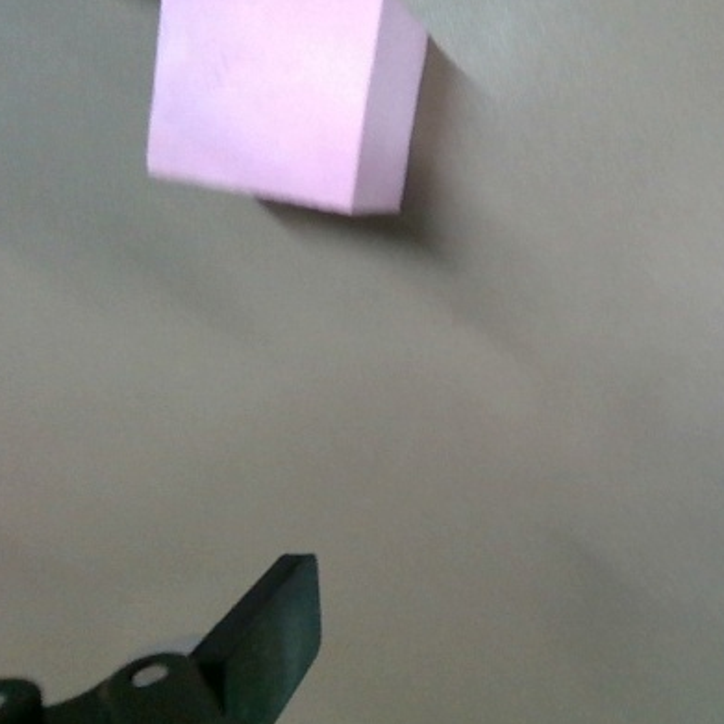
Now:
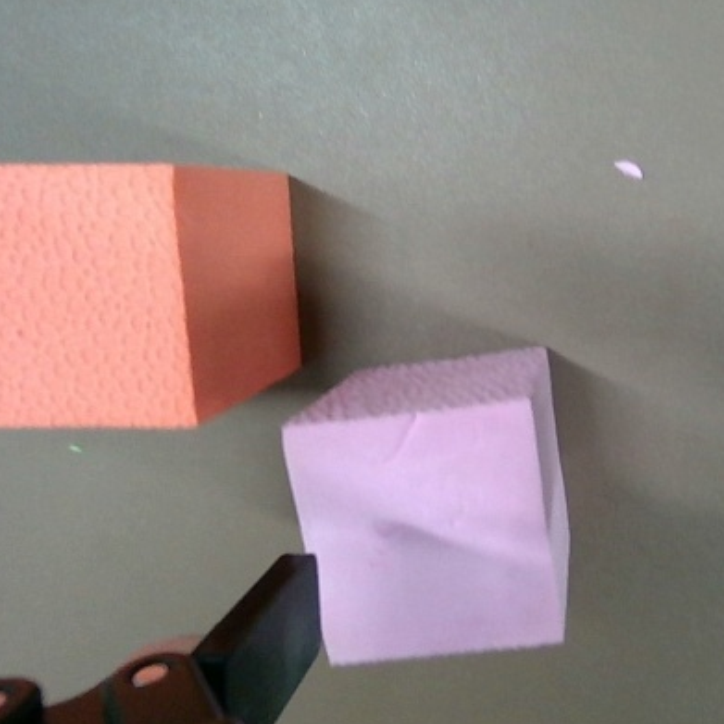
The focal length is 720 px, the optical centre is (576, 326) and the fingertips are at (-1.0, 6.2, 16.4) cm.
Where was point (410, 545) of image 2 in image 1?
[246, 85]
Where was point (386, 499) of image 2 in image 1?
[238, 34]
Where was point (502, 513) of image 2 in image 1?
[332, 75]
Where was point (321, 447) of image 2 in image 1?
out of view
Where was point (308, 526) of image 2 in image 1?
[165, 40]
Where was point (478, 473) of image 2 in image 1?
[322, 33]
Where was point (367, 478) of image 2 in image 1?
[229, 12]
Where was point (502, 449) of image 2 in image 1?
[349, 20]
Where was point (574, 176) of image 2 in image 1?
out of view
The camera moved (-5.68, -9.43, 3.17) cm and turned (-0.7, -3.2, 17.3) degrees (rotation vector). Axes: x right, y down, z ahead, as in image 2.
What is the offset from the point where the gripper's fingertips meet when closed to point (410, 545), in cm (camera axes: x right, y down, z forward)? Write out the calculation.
Same point in image 1: (246, 85)
Lens distortion: small
Without the rotation = (246, 85) rotated by (0.7, 3.2, -17.3) degrees = (236, 183)
Parallax in y = 183 - 545 = -362 px
Pixels from centre = 183 - 326 = -143 px
Depth = (focal length * move down - pixels from centre * move ahead) / parallax = (720 * (-9.43) - (-143) * 3.17) / (-362) = (-6789.6 - (-453.31)) / (-362) = -6336.29 / (-362) = 17.5 cm
Right of the camera = (x - centre x) * depth / focal length = (410 - 576) * 17.5 / 720 = -4.0 cm
Down from the camera = (y - centre y) * depth / focal length = (545 - 326) * 17.5 / 720 = 5.3 cm
From the fingertips = (right, down, depth) - fingertips = (-4.0, 5.3, 17.5) - (-1.0, 6.2, 16.4) = (-3.0, -0.9, 1.1) cm
Between the fingers? maybe
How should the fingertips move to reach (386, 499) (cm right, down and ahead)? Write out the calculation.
Same point in image 1: (238, 34)
Lens distortion: small
Without the rotation = (238, 34) rotated by (0.7, 3.2, -17.3) degrees = (214, 137)
Parallax in y = 137 - 499 = -362 px
Pixels from centre = 137 - 326 = -189 px
Depth = (focal length * move down - pixels from centre * move ahead) / parallax = (720 * (-9.43) - (-189) * 3.17) / (-362) = (-6789.6 - (-599.13)) / (-362) = -6190.47 / (-362) = 17.1 cm
Right of the camera = (x - centre x) * depth / focal length = (386 - 576) * 17.1 / 720 = -4.5 cm
Down from the camera = (y - centre y) * depth / focal length = (499 - 326) * 17.1 / 720 = 4.1 cm
From the fingertips = (right, down, depth) - fingertips = (-4.5, 4.1, 17.1) - (-1.0, 6.2, 16.4) = (-3.5, -2.1, 0.7) cm
Between the fingers? no
